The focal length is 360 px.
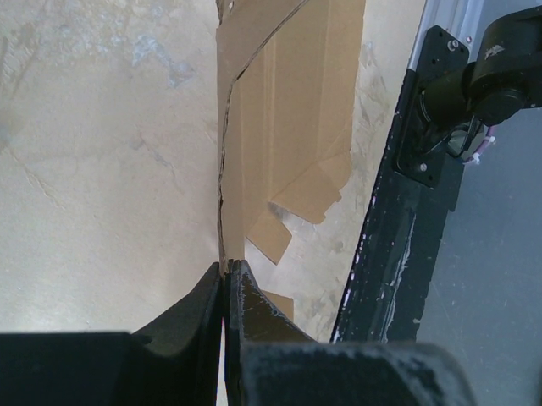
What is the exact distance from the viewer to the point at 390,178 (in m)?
0.437

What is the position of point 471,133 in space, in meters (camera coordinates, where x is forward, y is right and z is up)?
(0.441, 0.236, 0.082)

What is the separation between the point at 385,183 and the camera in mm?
434

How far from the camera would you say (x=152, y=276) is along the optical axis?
314 millimetres

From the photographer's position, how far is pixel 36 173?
0.911 ft

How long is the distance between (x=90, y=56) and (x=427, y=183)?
1.282 ft

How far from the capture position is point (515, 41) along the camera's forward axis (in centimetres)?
34.0

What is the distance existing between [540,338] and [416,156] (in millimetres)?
351

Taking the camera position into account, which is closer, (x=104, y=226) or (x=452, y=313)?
(x=104, y=226)

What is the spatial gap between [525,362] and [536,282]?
114 mm

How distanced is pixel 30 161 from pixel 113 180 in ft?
0.211

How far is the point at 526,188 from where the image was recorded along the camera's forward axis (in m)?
0.549

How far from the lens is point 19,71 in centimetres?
27.5

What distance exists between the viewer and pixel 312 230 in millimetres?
390

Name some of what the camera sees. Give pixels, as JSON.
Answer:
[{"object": "box", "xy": [284, 127]}]

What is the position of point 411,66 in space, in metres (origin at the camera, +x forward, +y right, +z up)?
(0.462, 0.174, 0.170)

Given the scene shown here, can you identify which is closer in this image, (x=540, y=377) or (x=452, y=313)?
(x=452, y=313)

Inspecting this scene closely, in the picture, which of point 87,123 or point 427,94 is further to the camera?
point 427,94
